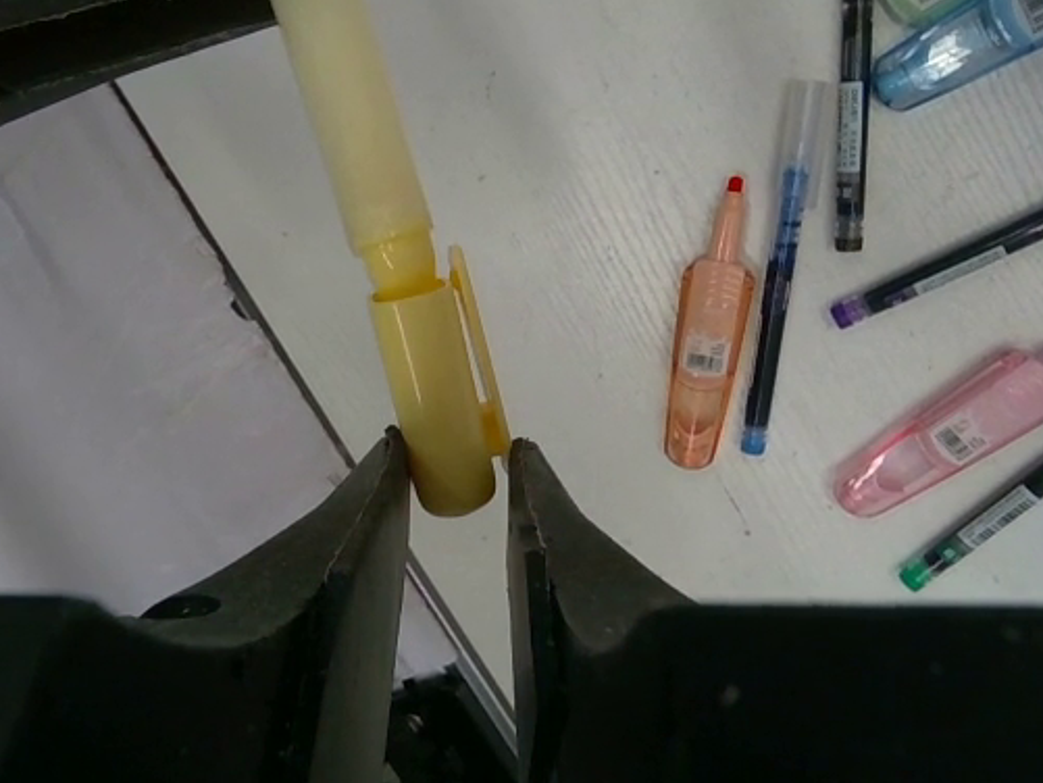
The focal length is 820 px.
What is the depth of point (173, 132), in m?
0.385
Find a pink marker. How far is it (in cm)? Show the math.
Location: (1016, 394)
Opposite edges: (973, 377), (1011, 441)
Size in the image = √((1011 - 973)² + (441 - 377)²) = 74 px
Real size ≈ 2.6 cm
Depth = focal length × real size / size in the image = 820 × 2.6 / 74 = 28.8 cm
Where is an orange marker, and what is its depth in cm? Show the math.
Location: (715, 286)
Opposite edges: (692, 466), (733, 177)
Size in the image = √((733 - 692)² + (466 - 177)²) = 292 px
Real size ≈ 11.5 cm
Depth = focal length × real size / size in the image = 820 × 11.5 / 292 = 32.3 cm
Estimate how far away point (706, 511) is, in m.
0.346
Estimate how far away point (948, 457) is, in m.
0.292
